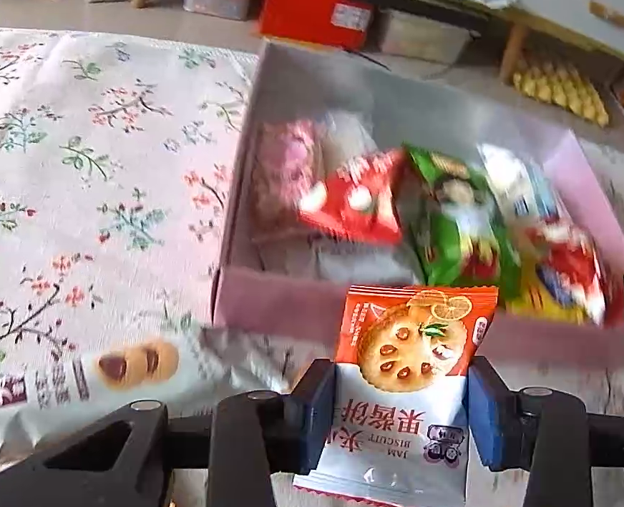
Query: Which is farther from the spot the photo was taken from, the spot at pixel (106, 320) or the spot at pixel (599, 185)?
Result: spot at pixel (599, 185)
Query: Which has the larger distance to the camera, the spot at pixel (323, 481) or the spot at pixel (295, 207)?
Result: spot at pixel (295, 207)
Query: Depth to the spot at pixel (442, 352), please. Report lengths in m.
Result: 0.139
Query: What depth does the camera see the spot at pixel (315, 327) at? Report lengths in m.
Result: 0.245
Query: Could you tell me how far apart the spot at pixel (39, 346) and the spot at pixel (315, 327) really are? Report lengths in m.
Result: 0.131
